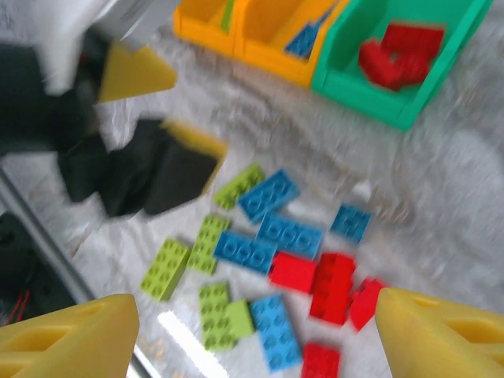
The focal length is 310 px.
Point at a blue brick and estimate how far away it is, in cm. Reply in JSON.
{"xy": [277, 336], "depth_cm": 28.6}
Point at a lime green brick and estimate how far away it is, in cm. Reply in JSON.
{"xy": [165, 272], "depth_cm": 33.7}
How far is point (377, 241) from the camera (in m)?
0.312
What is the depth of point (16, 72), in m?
0.138
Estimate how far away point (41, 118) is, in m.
0.146
